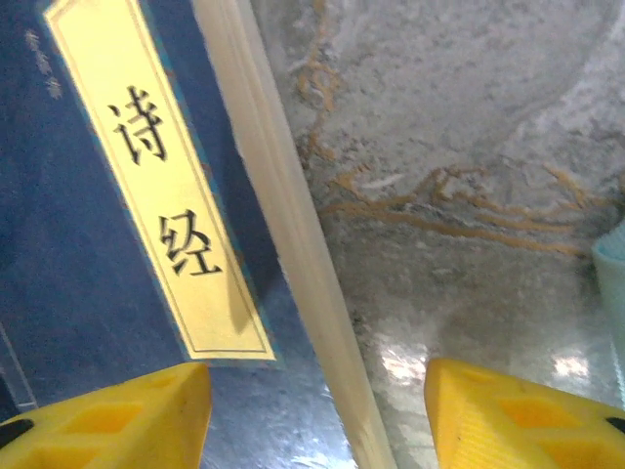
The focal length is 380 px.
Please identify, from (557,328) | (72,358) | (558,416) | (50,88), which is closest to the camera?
(558,416)

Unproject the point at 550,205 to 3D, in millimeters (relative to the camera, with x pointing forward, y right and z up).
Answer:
(82, 52, 6)

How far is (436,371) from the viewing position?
8.6 cm

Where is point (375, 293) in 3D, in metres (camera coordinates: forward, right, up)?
(0.099, 0.016, -0.015)

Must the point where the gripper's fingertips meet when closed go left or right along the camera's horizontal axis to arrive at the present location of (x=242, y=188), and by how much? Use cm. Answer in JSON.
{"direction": "left", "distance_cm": 1.9}

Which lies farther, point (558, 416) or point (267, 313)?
point (267, 313)

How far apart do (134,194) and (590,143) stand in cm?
11.5

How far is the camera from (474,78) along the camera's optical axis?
0.081 m

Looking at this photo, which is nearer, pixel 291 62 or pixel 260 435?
pixel 291 62

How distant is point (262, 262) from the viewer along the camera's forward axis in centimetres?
10.2

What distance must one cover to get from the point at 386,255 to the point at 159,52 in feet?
0.250

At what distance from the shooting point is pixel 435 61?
82mm

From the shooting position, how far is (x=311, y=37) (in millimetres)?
89

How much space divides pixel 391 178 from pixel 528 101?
0.033 m

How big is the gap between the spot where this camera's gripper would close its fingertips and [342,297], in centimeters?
2.2

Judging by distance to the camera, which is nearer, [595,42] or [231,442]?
[595,42]

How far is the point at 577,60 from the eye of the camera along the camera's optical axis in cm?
7.5

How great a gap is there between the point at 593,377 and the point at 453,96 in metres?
0.073

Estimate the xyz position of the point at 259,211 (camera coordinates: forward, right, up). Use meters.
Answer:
(0.098, -0.014, 0.006)

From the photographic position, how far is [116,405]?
0.234 feet

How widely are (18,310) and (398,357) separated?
5.65 inches

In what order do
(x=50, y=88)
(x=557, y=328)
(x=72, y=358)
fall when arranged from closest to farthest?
(x=557, y=328) < (x=50, y=88) < (x=72, y=358)

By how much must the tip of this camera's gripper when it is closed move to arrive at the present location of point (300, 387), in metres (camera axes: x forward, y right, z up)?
(0.017, -0.005, -0.009)

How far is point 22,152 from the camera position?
0.122 metres

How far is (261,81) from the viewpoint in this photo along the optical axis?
89 millimetres

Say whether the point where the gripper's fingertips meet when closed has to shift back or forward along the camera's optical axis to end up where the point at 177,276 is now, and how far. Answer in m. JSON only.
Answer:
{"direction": "forward", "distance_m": 0.021}

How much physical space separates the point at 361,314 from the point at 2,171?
0.128m
